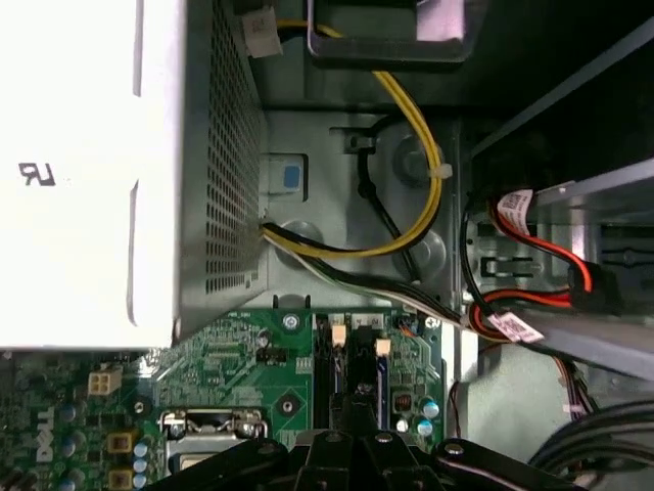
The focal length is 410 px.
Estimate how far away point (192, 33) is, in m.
0.074
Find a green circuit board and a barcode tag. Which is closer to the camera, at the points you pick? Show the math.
Green circuit board: at (68, 439), depth ~ 20.2 cm
Barcode tag: at (514, 204), depth ~ 15.8 cm
Compare the depths: 15.8 < 20.2
Closer: barcode tag
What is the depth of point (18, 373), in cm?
20.3
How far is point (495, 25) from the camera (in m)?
0.133
